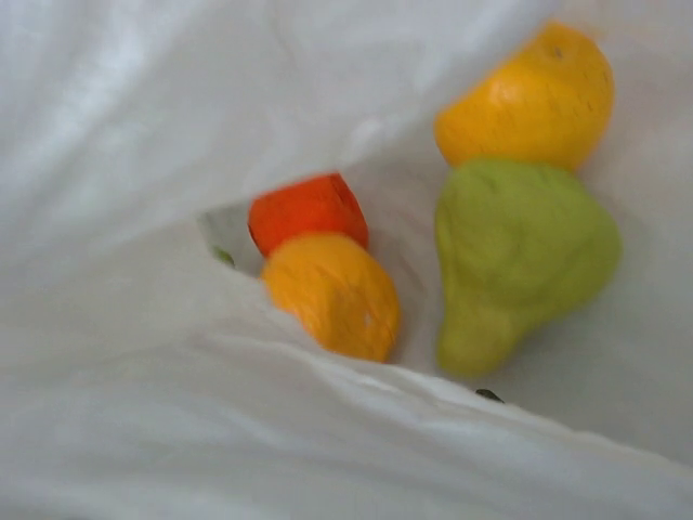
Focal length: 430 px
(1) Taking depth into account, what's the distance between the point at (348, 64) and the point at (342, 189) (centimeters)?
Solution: Straight line: 5.9 cm.
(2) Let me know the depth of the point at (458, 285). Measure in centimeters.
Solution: The camera is 16.2 cm from the point at (458, 285).
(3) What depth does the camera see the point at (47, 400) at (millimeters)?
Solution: Looks like 155 mm.
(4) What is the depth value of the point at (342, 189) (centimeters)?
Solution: I'd say 21.6 cm.
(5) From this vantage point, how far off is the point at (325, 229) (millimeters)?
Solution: Somewhere near 198 mm.
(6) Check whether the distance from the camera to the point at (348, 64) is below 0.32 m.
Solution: yes
